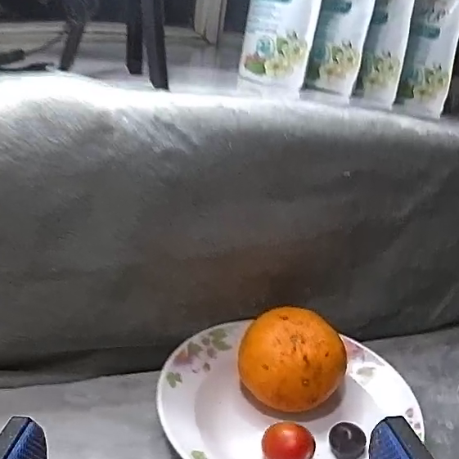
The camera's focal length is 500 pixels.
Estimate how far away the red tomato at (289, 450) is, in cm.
30.6
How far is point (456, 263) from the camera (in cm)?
42.3
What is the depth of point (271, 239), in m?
0.345
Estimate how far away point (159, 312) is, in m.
0.345
